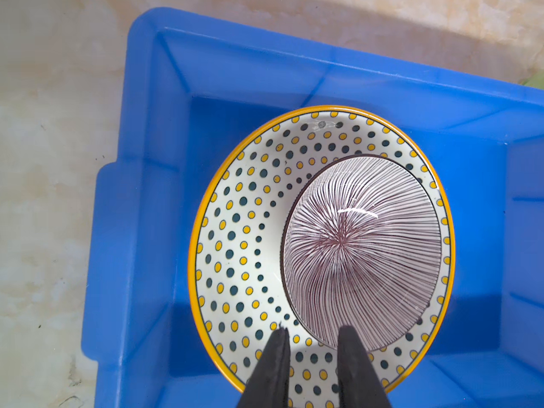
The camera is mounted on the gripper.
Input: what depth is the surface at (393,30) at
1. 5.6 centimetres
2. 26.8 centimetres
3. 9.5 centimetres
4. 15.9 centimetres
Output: 2
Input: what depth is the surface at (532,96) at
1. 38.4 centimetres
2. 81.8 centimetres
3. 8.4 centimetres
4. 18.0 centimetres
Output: 4
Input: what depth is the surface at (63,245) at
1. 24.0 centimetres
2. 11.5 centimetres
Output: 1
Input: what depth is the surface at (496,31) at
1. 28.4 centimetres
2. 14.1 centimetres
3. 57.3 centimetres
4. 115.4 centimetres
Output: 1
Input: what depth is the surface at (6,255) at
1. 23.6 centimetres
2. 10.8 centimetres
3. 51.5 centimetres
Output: 1
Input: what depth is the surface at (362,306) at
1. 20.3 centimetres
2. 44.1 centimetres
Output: 1
